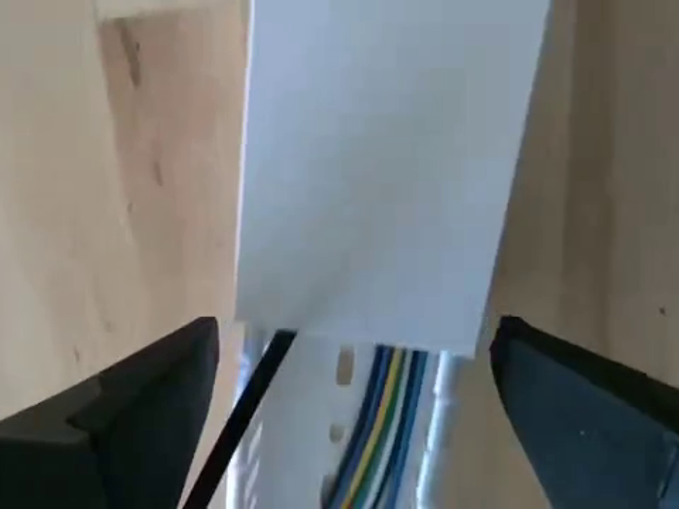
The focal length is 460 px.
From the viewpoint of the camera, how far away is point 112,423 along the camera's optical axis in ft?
0.19

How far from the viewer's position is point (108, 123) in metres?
0.14

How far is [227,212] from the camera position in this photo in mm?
143

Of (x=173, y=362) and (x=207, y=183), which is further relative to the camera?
(x=207, y=183)

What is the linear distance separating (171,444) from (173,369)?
0.044 feet

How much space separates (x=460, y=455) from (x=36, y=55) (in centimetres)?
18.9

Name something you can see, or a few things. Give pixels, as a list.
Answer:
- cables [388,403]

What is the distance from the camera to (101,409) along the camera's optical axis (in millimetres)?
61

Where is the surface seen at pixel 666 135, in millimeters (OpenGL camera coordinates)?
(88, 32, -129)

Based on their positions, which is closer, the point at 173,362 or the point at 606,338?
the point at 173,362

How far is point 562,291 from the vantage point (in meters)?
0.14

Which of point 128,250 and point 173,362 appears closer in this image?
point 173,362

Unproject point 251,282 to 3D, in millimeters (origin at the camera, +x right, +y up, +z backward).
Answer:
(-17, -5, -88)

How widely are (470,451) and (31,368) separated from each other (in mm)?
162

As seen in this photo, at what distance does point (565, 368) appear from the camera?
81 mm

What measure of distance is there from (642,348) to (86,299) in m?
0.18

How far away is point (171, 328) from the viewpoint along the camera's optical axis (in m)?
0.15

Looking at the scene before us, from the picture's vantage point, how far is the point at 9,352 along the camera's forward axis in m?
0.16
